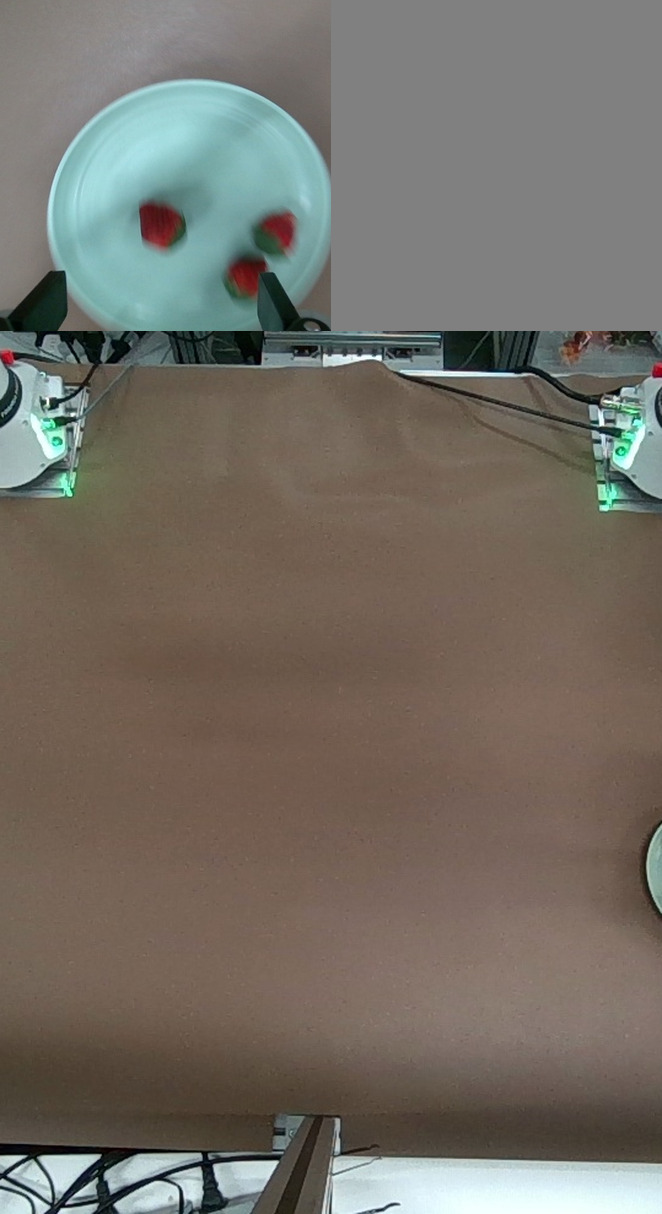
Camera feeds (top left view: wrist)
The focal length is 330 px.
Q1. The plate seen at (165, 137): nearer than 3 in to the end effector's fingertips? Reply YES or NO.
A1. NO.

